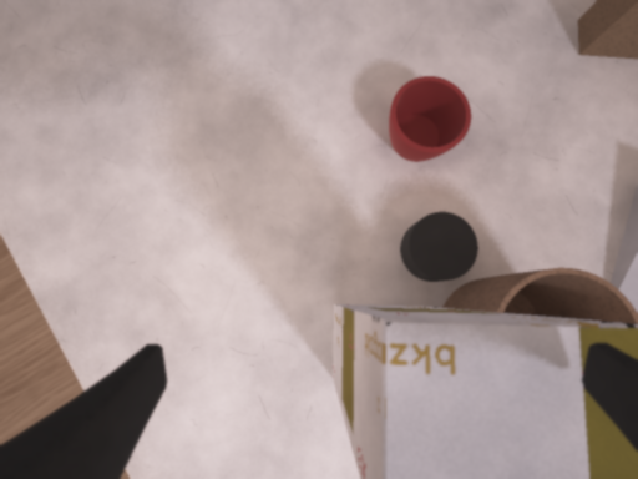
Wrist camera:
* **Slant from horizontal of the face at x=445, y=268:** 0°
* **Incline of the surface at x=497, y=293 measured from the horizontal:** 90°
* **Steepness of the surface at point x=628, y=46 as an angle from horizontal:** 90°
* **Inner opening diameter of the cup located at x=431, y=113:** 4.7 cm
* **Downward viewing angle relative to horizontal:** 82°
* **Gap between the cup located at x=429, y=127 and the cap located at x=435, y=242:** 3.7 cm
